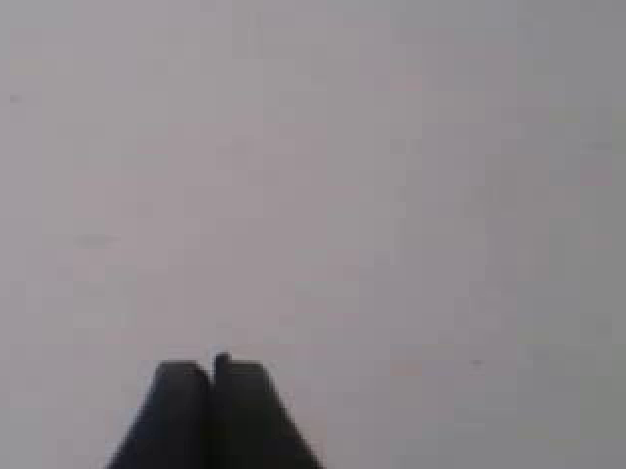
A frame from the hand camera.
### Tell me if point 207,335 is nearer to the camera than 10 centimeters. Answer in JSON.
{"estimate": false}

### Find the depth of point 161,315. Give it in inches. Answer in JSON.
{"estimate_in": 10.0}

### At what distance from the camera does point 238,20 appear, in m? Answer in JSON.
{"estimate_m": 0.330}

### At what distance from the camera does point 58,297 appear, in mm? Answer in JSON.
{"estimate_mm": 256}

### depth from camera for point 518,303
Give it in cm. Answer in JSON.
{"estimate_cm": 25.5}

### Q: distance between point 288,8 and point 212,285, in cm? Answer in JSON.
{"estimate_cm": 12.0}

